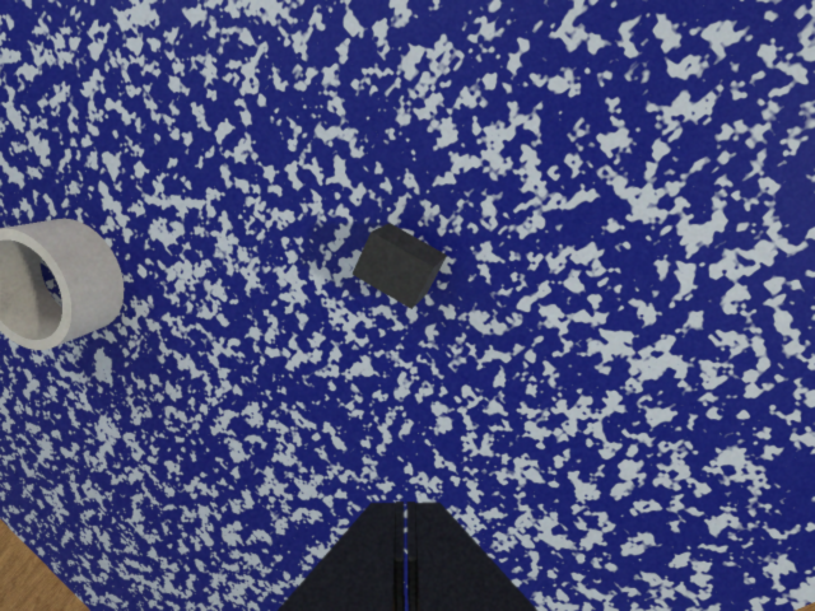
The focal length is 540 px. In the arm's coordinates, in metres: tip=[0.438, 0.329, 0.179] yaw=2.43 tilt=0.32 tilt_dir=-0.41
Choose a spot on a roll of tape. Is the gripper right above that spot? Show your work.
Roll of tape: at (77, 278)
Where the gripper would land: (517, 278)
Error right in the picture: about -0.306 m
Error up in the picture: about -0.011 m
Picture right, in the arm's axes = (cos(yaw), sin(yaw)) = (cos(2.43), sin(2.43)) = (-0.757, 0.653)
Picture up, in the arm's axes = (-sin(yaw), cos(yaw)) = (-0.653, -0.757)
Move = error right * picture right + error up * picture up = -0.306 * (-0.757, 0.653) + (-0.011) * (-0.653, -0.757) = (0.239, -0.191) m
Target = tip + move = (0.438, 0.329) + (0.239, -0.191) = (0.677, 0.138) m
Distance to move = sqrt(0.239^2 + (-0.191)^2) = 0.306 m
Lined up (within 0.02 m)? 0.306 >= 0.02, so no
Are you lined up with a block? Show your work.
Block: at (399, 265)
Where the gripper would land: (517, 278)
Error right in the picture: about -0.064 m
Error up in the picture: about 0.012 m
Picture right, in the arm's axes = (cos(yaw), sin(yaw)) = (cos(2.43), sin(2.43)) = (-0.757, 0.653)
Picture up, in the arm's axes = (-sin(yaw), cos(yaw)) = (-0.653, -0.757)
Move = error right * picture right + error up * picture up = -0.064 * (-0.757, 0.653) + 0.012 * (-0.653, -0.757) = (0.041, -0.051) m
Target = tip + move = (0.438, 0.329) + (0.041, -0.051) = (0.479, 0.278) m
Distance to move = sqrt(0.041^2 + (-0.051)^2) = 0.065 m
Lined up (within 0.02 m)? 0.065 >= 0.02, so no
